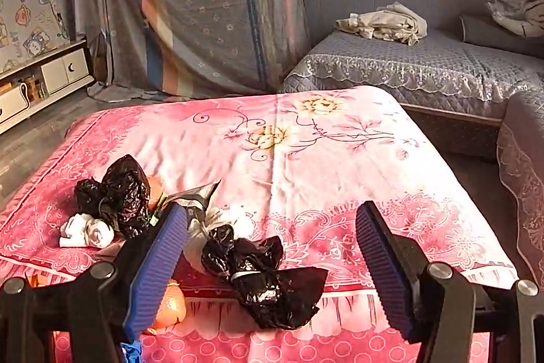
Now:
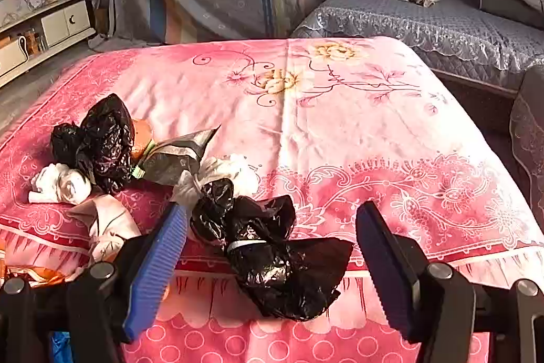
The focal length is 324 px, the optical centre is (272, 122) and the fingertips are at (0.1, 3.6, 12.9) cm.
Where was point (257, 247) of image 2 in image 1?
[253, 276]
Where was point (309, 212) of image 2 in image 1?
[295, 248]
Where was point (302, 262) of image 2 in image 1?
[289, 286]
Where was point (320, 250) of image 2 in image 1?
[303, 277]
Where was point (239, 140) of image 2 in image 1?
[237, 191]
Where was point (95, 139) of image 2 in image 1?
[117, 194]
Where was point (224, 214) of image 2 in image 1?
[227, 252]
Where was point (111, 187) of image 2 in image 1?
[132, 233]
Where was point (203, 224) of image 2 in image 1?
[211, 260]
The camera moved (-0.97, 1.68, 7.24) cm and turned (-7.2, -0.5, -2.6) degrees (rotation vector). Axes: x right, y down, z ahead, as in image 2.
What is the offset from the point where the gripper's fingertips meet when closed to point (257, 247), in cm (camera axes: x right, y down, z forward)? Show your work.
Match in image 1: (253, 276)
Lens distortion: too large to triangulate
Depth by eye ≈ 21.7 cm
Right of the camera ≈ -1.1 cm
Down from the camera ≈ 8.8 cm
Offset = (right, down, depth) - fingertips = (-1.1, 8.8, 21.7) - (0.1, 3.6, 12.9) = (-1.2, 5.2, 8.8) cm
Between the fingers? no
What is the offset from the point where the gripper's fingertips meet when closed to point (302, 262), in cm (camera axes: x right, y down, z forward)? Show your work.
Match in image 1: (289, 286)
Lens distortion: too large to triangulate
Depth by eye ≈ 20.8 cm
Right of the camera ≈ 2.1 cm
Down from the camera ≈ 9.6 cm
Offset = (right, down, depth) - fingertips = (2.1, 9.6, 20.8) - (0.1, 3.6, 12.9) = (2.0, 6.0, 7.9) cm
Between the fingers? no
